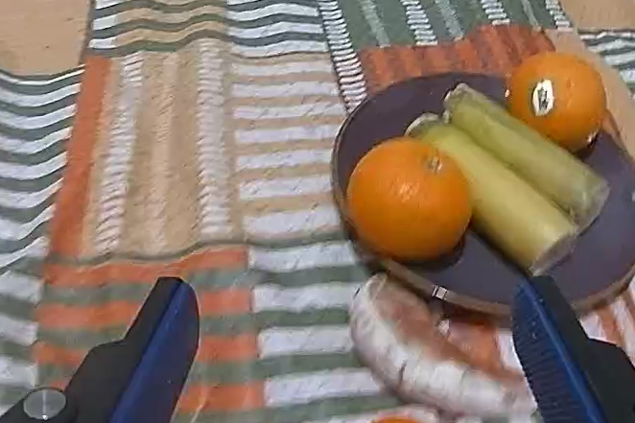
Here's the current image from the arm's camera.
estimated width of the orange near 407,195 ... 6.0 cm
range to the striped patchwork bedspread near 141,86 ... 39.4 cm
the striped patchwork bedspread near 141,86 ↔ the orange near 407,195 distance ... 22.2 cm
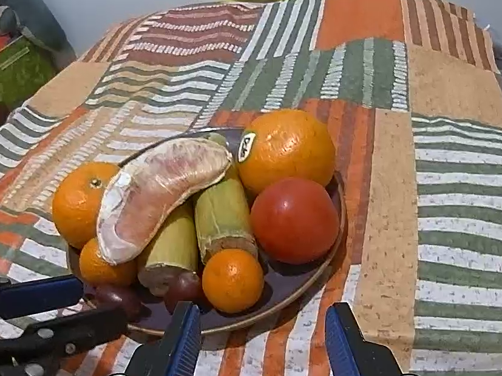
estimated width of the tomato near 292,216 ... 4.6 cm
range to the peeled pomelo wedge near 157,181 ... 21.8 cm
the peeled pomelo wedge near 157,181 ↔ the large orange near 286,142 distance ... 8.1 cm
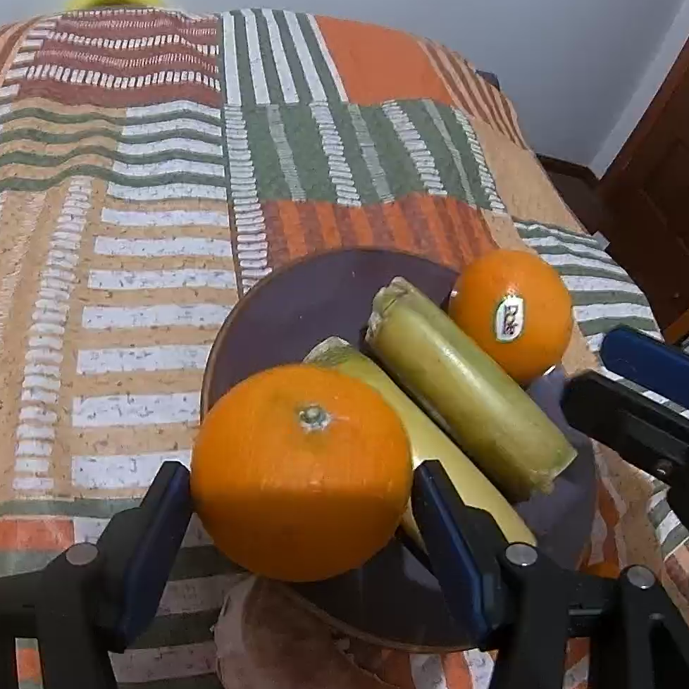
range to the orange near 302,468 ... 9.4 cm
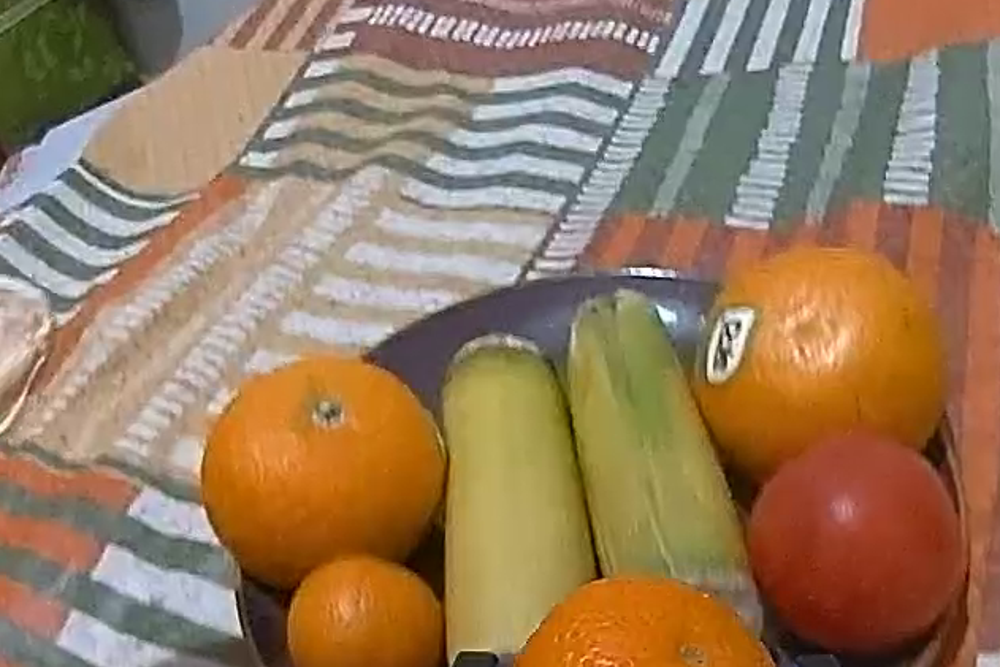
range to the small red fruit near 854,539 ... 20.2 cm
